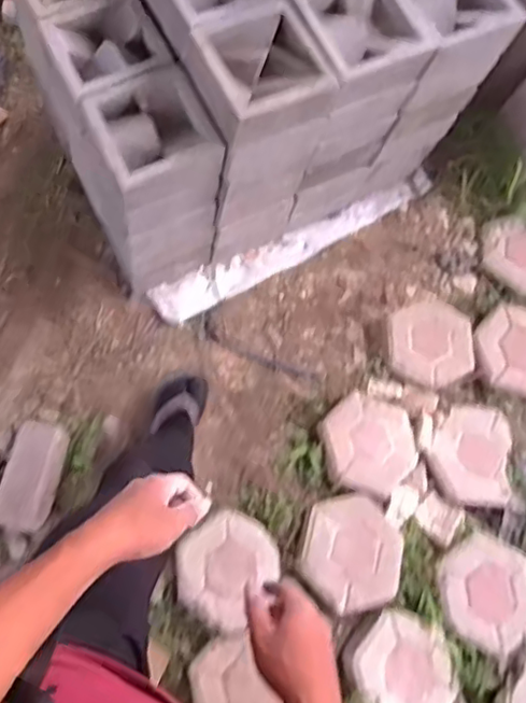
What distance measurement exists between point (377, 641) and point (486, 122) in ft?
4.08

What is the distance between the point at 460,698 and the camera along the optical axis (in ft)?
4.73

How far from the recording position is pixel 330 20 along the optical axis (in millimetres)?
1091

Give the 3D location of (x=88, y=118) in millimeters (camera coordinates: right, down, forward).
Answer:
(-316, -421, 1106)

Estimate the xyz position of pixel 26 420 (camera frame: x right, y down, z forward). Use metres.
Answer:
(-0.517, 0.146, 1.415)

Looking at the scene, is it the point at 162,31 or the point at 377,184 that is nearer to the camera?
the point at 162,31

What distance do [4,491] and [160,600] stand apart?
15.14 inches

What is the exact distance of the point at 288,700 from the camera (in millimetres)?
589

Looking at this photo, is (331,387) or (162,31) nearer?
(162,31)

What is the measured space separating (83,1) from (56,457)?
36.98 inches

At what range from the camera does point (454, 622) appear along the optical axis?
4.698 feet

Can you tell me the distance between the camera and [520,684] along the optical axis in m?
1.43

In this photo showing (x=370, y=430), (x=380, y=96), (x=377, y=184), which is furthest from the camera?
(x=377, y=184)

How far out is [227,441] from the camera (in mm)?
1463

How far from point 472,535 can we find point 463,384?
1.026 ft

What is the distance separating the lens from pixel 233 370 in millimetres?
1525

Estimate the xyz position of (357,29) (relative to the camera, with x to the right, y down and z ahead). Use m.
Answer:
(0.174, -0.584, 1.122)

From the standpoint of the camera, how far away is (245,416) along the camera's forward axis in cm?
149.5

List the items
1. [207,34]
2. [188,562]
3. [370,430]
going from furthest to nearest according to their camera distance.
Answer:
[370,430], [188,562], [207,34]

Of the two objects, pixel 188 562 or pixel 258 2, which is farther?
pixel 188 562

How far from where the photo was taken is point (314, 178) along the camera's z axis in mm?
1410

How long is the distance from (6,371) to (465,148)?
50.57 inches

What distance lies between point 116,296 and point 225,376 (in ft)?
1.04
